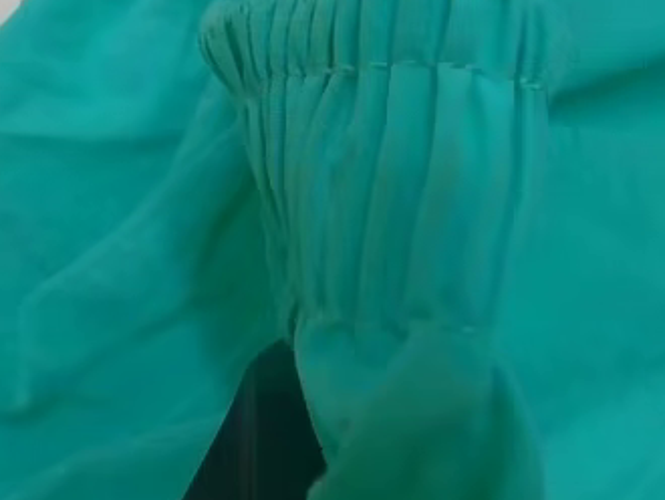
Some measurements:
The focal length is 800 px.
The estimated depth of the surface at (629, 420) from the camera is 110 mm.
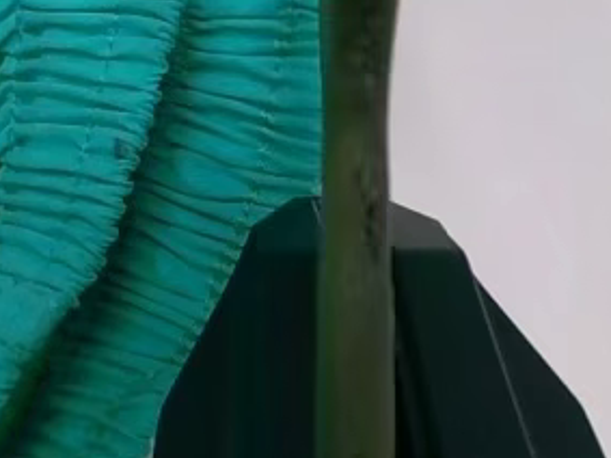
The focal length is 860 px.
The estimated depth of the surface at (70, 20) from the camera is 95 mm.
